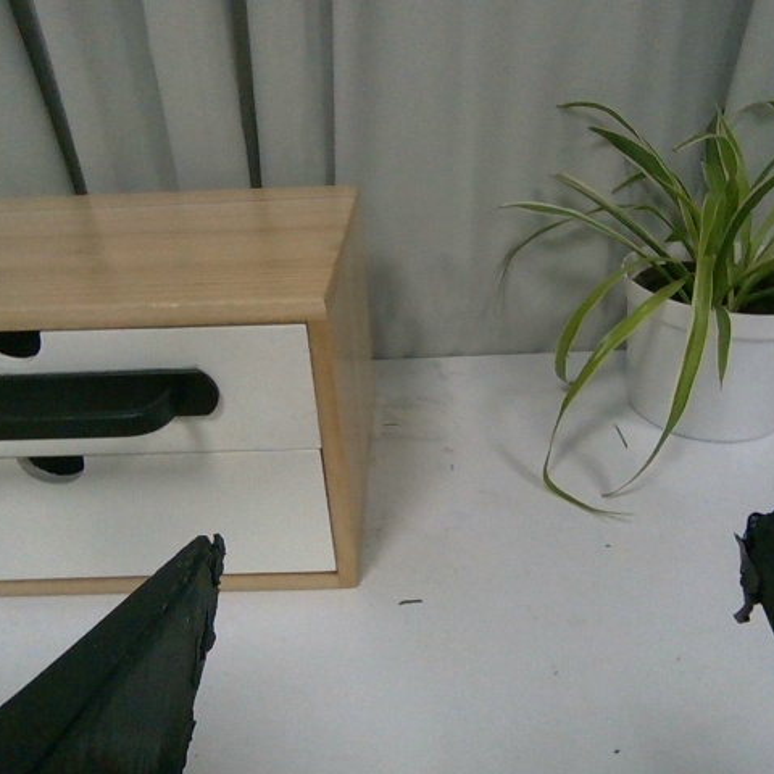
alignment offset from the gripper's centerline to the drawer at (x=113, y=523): 19.2 cm left and 20.4 cm down
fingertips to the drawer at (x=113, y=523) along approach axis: 23.4 cm
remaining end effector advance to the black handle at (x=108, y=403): 21.1 cm
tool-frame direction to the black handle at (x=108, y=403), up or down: down
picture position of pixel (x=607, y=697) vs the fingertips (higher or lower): lower
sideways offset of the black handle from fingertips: 16.2 cm left
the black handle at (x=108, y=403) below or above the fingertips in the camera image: above
